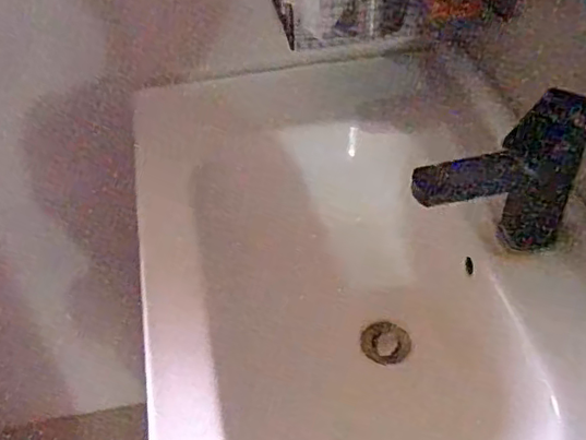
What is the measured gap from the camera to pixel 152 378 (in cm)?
58.1

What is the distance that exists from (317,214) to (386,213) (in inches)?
3.74

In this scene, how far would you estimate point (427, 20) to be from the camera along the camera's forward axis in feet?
2.797

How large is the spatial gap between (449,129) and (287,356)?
36.3cm

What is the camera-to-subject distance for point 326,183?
90.7 centimetres

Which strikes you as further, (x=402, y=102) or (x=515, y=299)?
(x=402, y=102)

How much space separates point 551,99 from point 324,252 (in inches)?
14.11

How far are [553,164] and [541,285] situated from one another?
12.9cm

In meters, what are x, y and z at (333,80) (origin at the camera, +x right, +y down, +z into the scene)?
(0.055, -0.193, 0.916)

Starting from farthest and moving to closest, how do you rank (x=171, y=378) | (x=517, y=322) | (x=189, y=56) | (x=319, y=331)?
(x=189, y=56) → (x=319, y=331) → (x=517, y=322) → (x=171, y=378)

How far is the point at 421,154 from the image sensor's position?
872mm

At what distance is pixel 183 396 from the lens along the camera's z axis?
1.887ft

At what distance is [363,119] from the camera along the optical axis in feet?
2.989

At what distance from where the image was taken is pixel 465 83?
0.843 m

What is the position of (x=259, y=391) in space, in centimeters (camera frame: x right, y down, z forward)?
(-4.5, 22.5, 84.8)

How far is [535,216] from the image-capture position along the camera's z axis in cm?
67.0

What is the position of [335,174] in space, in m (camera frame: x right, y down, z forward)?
(0.058, -0.063, 0.907)

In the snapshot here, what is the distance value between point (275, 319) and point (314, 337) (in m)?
0.058

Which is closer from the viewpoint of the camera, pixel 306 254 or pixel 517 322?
pixel 517 322

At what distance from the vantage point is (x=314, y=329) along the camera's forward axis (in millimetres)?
856

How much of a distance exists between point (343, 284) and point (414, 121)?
0.237 meters

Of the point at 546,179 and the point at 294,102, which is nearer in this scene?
the point at 546,179

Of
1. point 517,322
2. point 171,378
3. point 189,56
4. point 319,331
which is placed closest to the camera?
point 171,378
